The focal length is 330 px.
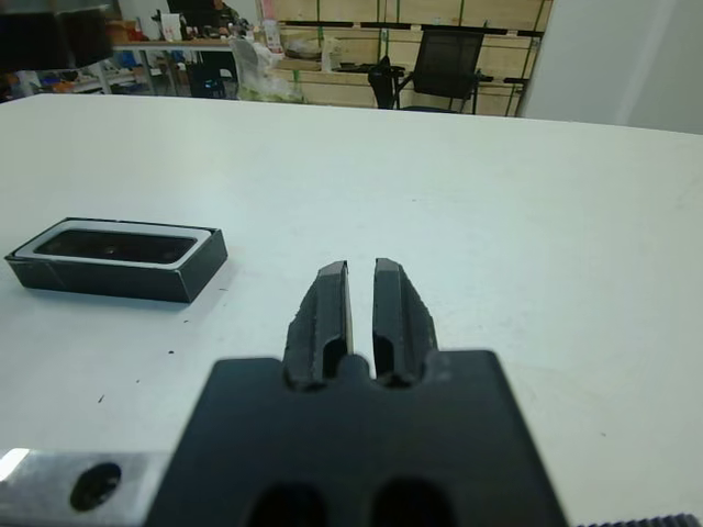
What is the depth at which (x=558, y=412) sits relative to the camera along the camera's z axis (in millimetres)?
136

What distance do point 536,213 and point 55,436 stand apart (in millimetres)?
337

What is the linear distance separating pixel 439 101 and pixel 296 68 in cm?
111.5

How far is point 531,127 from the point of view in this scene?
21.23 inches

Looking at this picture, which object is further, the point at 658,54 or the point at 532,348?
the point at 658,54

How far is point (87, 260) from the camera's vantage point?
0.568ft

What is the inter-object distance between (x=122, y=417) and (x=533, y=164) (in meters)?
0.447

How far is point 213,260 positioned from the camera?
0.198m

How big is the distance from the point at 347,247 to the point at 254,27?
3.393 m

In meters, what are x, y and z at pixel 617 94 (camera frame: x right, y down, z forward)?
(1.412, -1.036, 1.770)

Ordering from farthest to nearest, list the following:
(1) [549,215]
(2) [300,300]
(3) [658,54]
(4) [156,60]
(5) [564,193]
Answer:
(4) [156,60] → (3) [658,54] → (5) [564,193] → (1) [549,215] → (2) [300,300]

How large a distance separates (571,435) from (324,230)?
195mm

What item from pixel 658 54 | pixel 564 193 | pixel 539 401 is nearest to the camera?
pixel 539 401

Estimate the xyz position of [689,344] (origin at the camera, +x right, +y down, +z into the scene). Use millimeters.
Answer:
(173, 33, 168)

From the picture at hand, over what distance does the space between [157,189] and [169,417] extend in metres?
0.252

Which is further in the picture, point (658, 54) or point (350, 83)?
point (350, 83)

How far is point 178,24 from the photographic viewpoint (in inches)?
112.03

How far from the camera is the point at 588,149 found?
17.67 inches

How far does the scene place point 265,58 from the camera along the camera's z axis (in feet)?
7.515

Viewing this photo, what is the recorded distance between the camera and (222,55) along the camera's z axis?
3035 mm

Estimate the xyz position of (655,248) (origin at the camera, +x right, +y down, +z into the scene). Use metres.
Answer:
(0.222, -0.025, 0.244)

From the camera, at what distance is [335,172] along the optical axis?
0.350m
